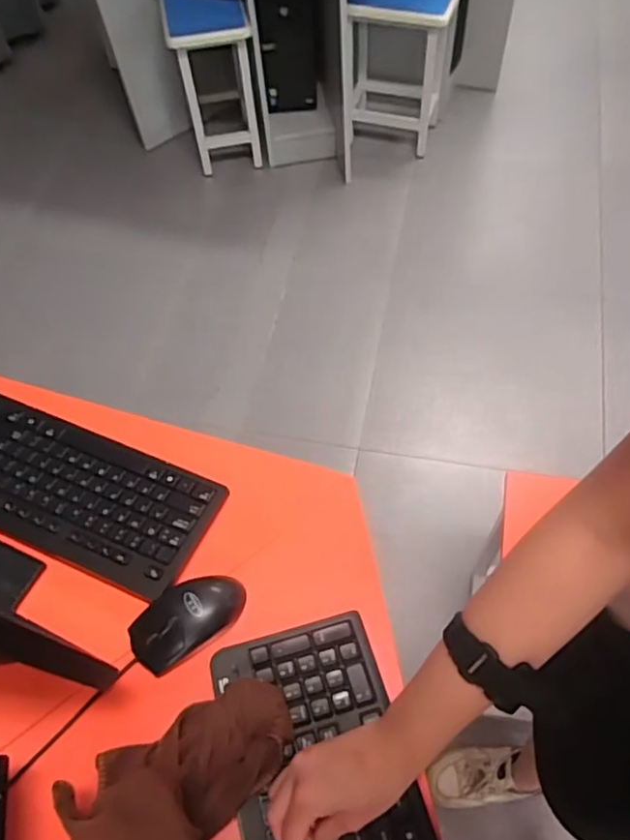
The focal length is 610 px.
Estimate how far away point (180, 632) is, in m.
0.528
